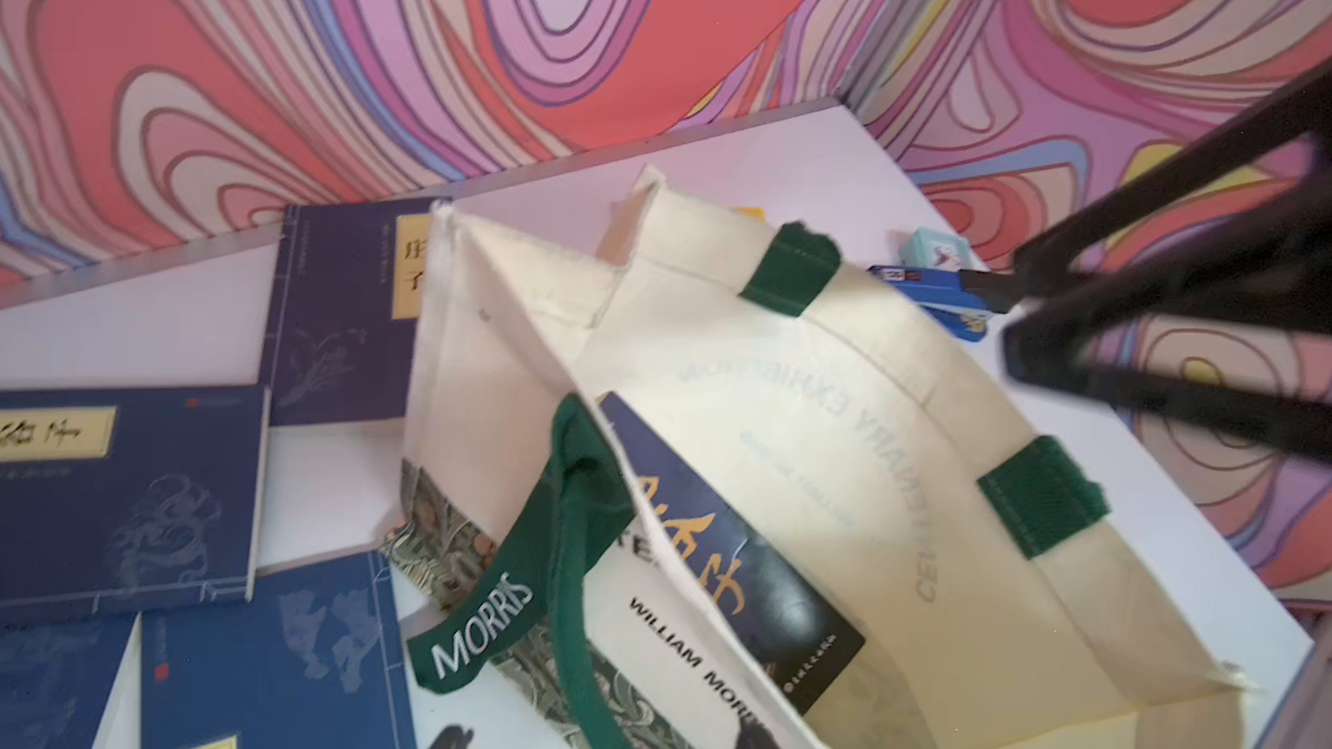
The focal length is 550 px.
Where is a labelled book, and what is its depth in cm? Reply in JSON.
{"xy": [62, 505], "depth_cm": 30.4}
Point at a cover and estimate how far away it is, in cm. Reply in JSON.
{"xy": [279, 746], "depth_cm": 29.3}
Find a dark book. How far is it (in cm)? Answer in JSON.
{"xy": [349, 261], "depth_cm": 41.2}
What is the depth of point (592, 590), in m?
0.20
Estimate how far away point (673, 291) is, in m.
0.26
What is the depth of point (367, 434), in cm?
37.7
